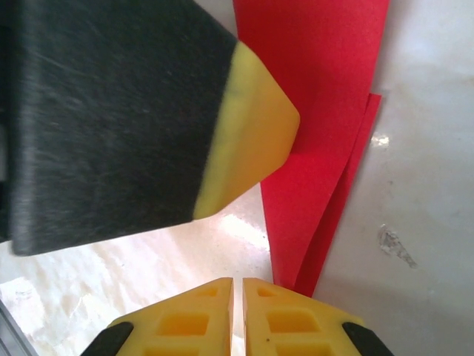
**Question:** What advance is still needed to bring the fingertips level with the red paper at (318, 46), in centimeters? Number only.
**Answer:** 2.6

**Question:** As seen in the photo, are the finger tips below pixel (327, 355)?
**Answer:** no

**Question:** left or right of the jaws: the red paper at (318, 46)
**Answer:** right

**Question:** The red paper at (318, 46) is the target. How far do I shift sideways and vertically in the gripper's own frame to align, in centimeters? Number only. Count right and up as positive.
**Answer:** 2.4, 7.1

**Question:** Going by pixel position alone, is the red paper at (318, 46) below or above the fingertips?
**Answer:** above

